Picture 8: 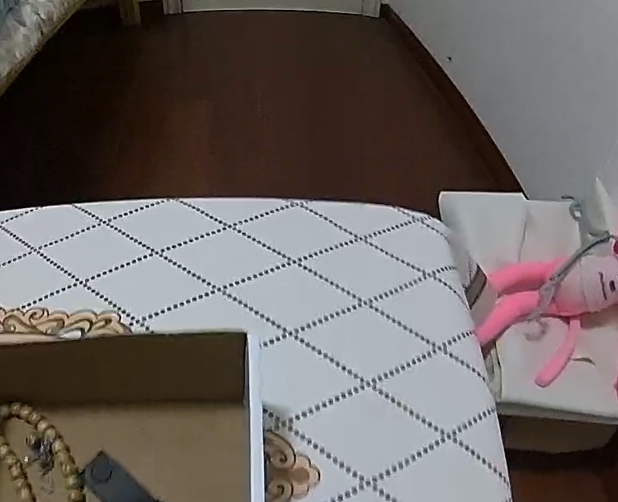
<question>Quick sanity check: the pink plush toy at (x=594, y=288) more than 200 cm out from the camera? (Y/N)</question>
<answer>N.</answer>
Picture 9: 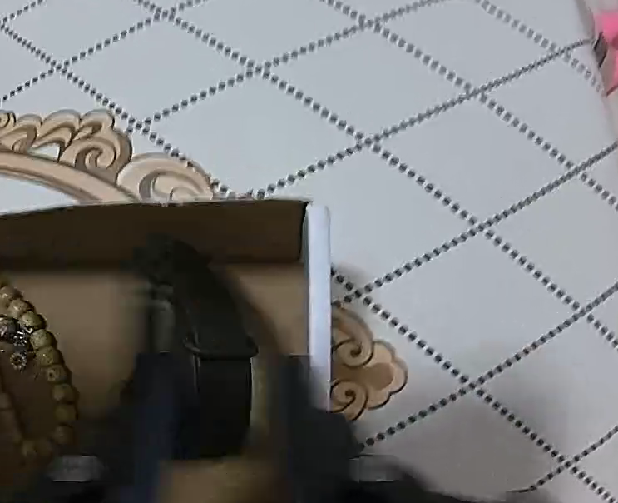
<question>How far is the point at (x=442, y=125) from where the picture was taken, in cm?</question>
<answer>Close to 23.2 cm.</answer>
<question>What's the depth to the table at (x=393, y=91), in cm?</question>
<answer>The table at (x=393, y=91) sits about 23.6 cm away.</answer>
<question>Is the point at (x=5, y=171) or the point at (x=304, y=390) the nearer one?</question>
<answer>That's the point at (x=304, y=390).</answer>
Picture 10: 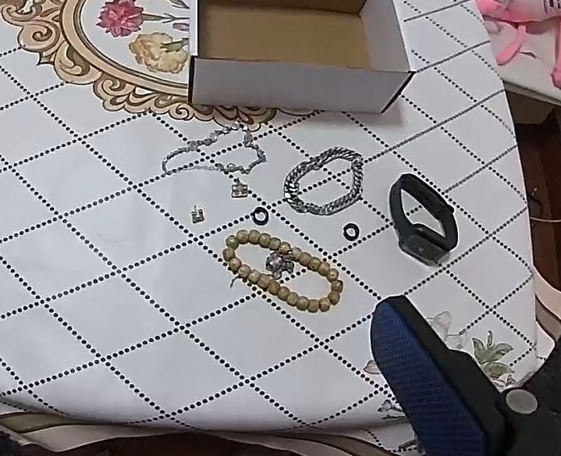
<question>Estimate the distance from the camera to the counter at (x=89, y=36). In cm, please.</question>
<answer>Roughly 38.9 cm from the viewpoint.</answer>
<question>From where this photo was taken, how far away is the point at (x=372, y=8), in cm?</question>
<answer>42.7 cm, roughly.</answer>
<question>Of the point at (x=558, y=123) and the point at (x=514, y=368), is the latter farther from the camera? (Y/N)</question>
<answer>N.</answer>
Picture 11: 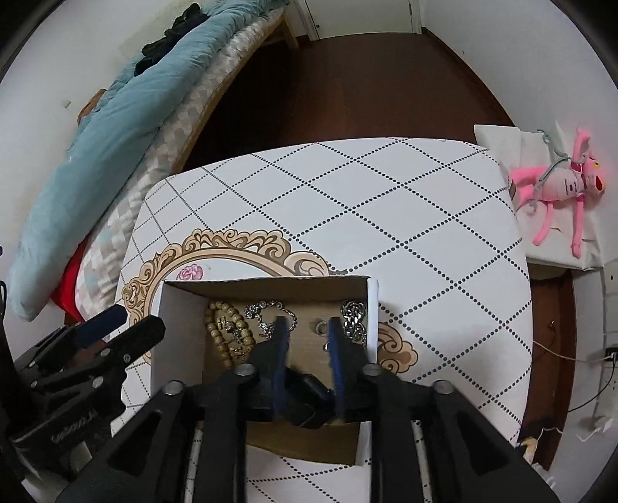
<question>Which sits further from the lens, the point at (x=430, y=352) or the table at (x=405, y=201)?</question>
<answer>The table at (x=405, y=201) is further.</answer>
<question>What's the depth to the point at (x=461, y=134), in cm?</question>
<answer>Somewhere near 72.4 cm.</answer>
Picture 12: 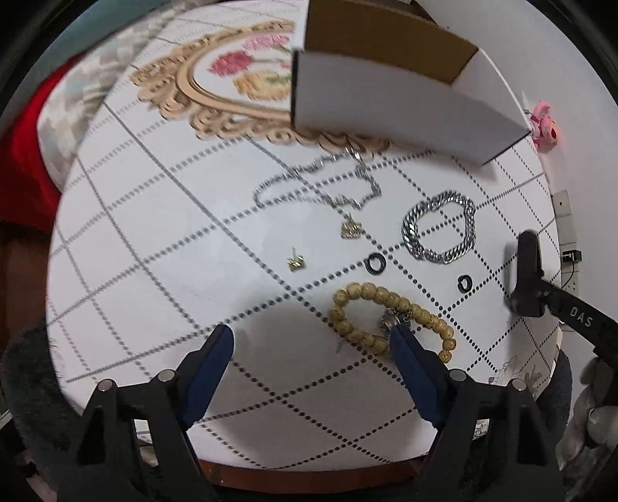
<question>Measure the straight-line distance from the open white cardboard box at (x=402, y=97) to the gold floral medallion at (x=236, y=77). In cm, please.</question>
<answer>approx 14.7 cm</answer>
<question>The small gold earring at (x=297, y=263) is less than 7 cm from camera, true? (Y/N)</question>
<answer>N.</answer>
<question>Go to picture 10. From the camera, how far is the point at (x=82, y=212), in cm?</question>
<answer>About 35.0 cm.</answer>
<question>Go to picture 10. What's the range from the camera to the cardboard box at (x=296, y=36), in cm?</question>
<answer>That's 43.2 cm.</answer>
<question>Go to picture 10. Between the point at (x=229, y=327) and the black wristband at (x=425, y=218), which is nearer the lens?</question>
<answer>The point at (x=229, y=327).</answer>
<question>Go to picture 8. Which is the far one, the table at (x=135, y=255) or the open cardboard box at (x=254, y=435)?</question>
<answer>The table is farther.</answer>
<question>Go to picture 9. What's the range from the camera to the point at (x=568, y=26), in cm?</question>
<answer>It's about 24.9 cm away.</answer>
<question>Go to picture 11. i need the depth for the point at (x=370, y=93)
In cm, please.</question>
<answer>Its depth is about 91.6 cm.</answer>
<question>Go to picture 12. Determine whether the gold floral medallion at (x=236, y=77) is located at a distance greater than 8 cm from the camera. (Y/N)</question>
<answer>Y.</answer>
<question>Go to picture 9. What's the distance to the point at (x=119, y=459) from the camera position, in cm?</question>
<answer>That's 8.0 cm.</answer>
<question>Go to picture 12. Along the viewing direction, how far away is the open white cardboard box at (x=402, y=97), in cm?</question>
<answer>11.2 cm.</answer>
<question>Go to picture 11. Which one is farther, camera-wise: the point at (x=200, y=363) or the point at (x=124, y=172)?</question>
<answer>The more distant is the point at (x=124, y=172).</answer>
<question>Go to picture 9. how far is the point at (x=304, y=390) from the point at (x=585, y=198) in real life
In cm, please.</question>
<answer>My estimate is 18.9 cm.</answer>
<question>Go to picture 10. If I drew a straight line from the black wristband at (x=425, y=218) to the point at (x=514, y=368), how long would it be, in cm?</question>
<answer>Roughly 16.9 cm in a straight line.</answer>
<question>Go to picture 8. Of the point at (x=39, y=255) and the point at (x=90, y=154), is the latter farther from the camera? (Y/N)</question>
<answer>Y.</answer>
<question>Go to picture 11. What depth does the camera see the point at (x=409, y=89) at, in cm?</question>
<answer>About 86.9 cm from the camera.</answer>
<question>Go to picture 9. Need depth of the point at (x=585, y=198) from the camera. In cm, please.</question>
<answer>22.6 cm.</answer>
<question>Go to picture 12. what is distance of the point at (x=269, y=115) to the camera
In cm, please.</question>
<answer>Somewhere near 15.5 cm.</answer>
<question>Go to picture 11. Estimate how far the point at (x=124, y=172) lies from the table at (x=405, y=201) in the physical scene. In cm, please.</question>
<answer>Around 52.5 cm.</answer>
